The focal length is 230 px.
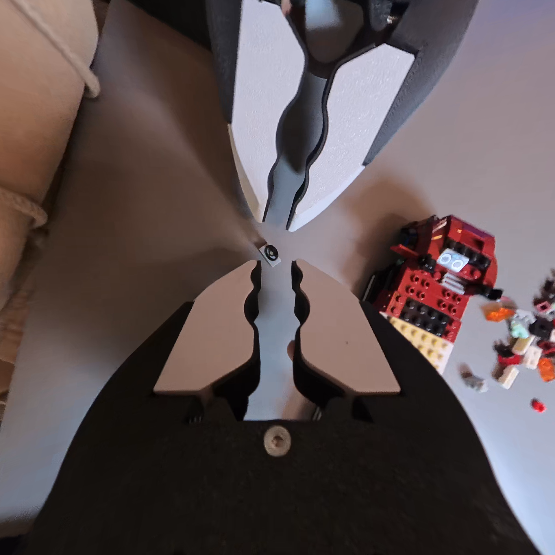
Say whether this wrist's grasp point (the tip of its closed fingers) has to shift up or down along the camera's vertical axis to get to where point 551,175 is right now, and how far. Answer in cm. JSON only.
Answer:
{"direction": "up", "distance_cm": 7.5}

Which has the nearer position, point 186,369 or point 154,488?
point 154,488

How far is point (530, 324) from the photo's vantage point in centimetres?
18.7

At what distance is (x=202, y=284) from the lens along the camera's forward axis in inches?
6.38

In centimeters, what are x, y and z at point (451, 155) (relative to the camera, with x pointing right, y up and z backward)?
(13.6, 9.5, -18.1)

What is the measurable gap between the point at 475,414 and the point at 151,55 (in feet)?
1.162

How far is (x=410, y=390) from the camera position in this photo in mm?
63

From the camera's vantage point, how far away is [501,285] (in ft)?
0.606

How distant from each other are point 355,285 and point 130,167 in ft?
0.583

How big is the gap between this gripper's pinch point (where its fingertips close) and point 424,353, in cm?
11.5

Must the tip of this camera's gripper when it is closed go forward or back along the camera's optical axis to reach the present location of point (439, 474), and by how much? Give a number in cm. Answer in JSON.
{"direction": "back", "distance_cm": 9.9}

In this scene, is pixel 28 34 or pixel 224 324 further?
pixel 28 34

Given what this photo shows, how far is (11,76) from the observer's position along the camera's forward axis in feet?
0.348

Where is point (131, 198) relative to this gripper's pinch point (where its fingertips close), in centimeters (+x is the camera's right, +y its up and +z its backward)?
(-9.8, 4.5, -1.3)

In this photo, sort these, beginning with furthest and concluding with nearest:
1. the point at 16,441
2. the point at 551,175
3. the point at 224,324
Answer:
1. the point at 551,175
2. the point at 16,441
3. the point at 224,324

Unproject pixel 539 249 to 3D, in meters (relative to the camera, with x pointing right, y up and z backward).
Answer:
(0.212, 0.022, -0.188)

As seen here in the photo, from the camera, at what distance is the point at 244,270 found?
0.374 feet

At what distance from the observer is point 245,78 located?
0.318 ft

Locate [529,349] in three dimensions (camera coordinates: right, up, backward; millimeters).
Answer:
(198, -57, -182)

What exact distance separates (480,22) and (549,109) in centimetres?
8.9

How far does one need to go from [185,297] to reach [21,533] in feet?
0.589

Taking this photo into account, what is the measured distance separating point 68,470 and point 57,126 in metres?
0.168

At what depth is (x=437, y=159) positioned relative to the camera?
18.0cm

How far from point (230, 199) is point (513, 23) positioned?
10.61 inches

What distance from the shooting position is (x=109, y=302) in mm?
155

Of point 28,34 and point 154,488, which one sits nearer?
point 154,488

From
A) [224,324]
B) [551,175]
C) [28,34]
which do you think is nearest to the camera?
[224,324]
